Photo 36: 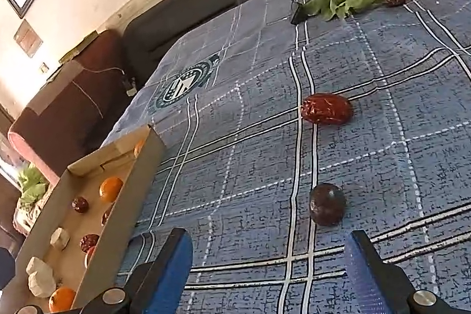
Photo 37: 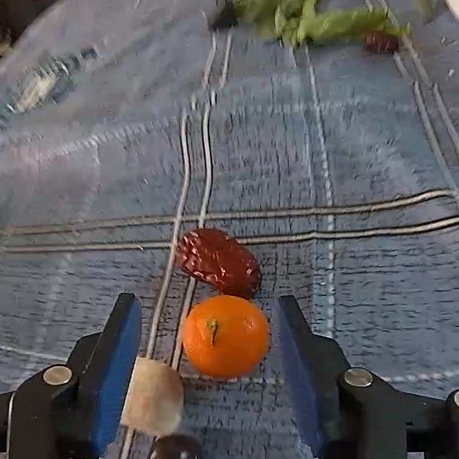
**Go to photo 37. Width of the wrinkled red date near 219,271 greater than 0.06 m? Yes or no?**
No.

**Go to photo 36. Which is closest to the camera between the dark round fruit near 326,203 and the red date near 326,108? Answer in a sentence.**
The dark round fruit is nearer the lens.

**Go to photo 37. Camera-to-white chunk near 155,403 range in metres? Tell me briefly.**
Roughly 0.132 m from the viewpoint.

